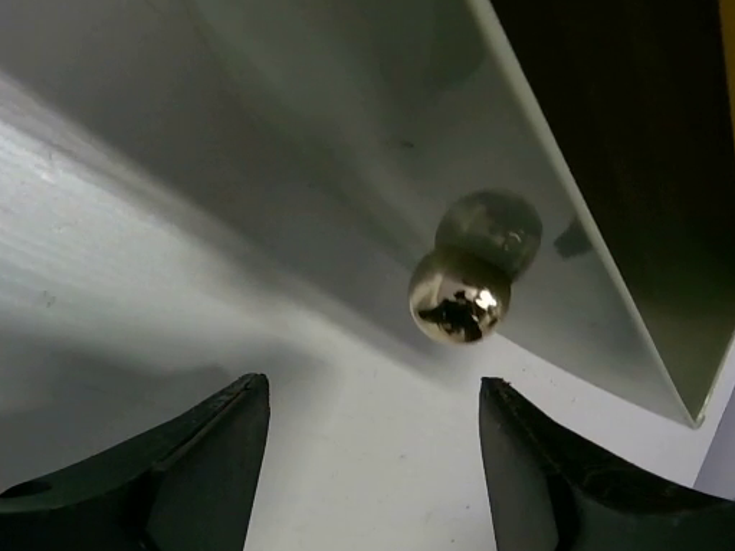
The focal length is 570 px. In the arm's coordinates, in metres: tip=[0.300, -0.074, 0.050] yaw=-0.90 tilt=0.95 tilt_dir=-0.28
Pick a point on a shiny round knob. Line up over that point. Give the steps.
Shiny round knob: at (458, 294)
Spot straight below the gripper: (279, 346)
Offset right in the image ≈ 0.001 m
Offset up in the image ≈ 0.032 m
Image right, in the arm's axes = (cos(yaw), sin(yaw)) = (cos(-0.90), sin(-0.90)) = (0.622, -0.783)
Image up, in the arm's axes = (-sin(yaw), cos(yaw)) = (0.783, 0.622)
Move = offset right · image right + offset up · image up = 0.001 · (0.622, -0.783) + 0.032 · (0.783, 0.622) = (0.026, 0.019) m
Goal = tip + move = (0.300, -0.074) + (0.026, 0.019) = (0.326, -0.055) m
Length of the move = √(0.026² + 0.019²) = 0.032 m
Lined up before moving (within 0.02 m)? 0.032 ≥ 0.02, so no
